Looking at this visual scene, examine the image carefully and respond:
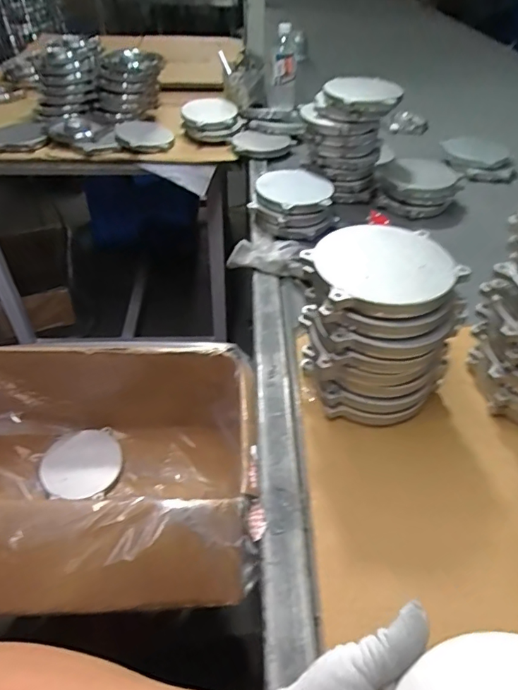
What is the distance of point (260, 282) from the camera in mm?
697

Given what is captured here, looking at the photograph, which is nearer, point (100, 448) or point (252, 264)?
point (252, 264)

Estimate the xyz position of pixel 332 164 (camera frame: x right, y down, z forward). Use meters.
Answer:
(0.135, -0.332, 0.861)

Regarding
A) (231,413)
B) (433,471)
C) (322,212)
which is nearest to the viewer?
(433,471)

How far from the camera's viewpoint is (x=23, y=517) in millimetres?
553

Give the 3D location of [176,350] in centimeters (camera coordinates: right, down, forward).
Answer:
(-13.5, 1.0, 76.6)

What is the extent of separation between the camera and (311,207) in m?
0.77

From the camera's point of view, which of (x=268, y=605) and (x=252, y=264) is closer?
(x=268, y=605)

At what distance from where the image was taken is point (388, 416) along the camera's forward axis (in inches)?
19.76

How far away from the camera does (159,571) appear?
55.1cm

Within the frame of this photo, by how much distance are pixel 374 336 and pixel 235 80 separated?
1005 millimetres

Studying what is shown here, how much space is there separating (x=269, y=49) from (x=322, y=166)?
518 millimetres

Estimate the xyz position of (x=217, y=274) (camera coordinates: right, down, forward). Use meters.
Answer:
(-0.130, -0.217, 1.451)

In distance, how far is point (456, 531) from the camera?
1.410 ft

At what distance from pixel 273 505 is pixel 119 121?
105.2 cm

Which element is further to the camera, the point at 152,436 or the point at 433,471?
the point at 152,436

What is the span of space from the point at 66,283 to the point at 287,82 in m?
0.97

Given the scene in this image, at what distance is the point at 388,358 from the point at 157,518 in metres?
0.33

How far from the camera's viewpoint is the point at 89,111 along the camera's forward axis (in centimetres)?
113.3

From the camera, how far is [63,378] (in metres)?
0.77

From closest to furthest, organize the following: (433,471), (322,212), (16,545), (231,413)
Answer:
(433,471), (16,545), (231,413), (322,212)

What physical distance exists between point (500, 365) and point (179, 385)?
0.51 metres

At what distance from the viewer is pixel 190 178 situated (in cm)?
104.9
